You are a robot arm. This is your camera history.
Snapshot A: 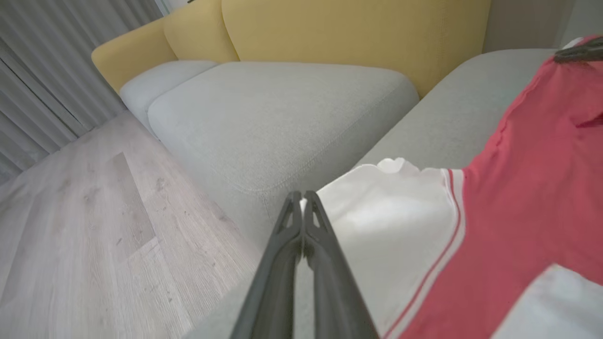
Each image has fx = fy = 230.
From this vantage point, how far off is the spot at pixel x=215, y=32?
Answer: 1.27 m
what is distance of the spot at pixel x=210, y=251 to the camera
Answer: 0.78 m
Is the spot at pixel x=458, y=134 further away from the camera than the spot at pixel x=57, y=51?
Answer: no
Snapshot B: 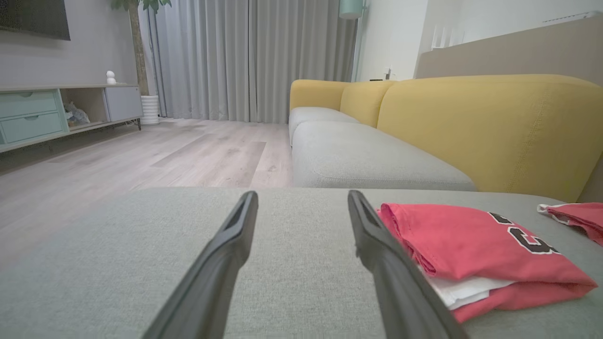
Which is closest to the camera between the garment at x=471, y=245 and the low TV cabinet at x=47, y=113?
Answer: the garment
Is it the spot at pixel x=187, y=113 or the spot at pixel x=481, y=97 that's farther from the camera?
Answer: the spot at pixel x=187, y=113
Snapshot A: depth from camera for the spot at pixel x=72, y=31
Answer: 2.12 m
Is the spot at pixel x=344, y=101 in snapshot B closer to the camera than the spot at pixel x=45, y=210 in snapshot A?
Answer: no
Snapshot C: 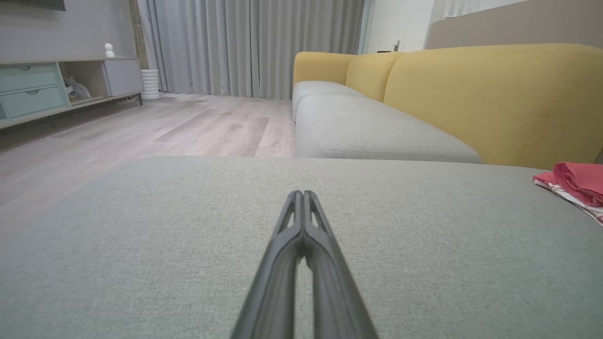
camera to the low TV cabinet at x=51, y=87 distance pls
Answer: 1.46 m
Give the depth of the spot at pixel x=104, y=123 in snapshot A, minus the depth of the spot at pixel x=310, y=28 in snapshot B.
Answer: -0.68 m
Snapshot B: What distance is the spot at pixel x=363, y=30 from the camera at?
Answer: 2.93 m
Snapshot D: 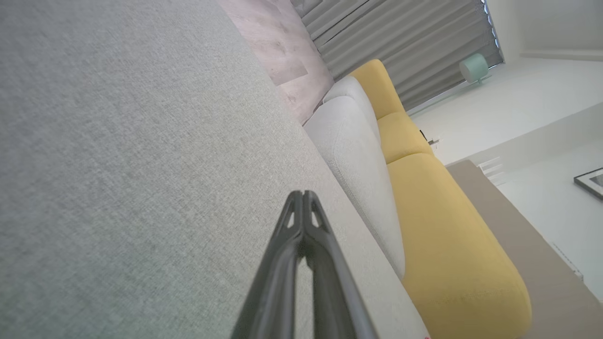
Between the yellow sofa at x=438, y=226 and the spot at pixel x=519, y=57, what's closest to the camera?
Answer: the yellow sofa at x=438, y=226
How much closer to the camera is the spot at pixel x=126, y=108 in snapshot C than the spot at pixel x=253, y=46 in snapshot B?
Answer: 0.84 m
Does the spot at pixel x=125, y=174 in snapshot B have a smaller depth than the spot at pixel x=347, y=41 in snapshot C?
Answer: yes
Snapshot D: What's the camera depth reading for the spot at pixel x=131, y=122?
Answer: 0.14 m
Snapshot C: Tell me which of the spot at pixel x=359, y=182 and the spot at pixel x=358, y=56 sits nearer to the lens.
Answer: the spot at pixel x=359, y=182
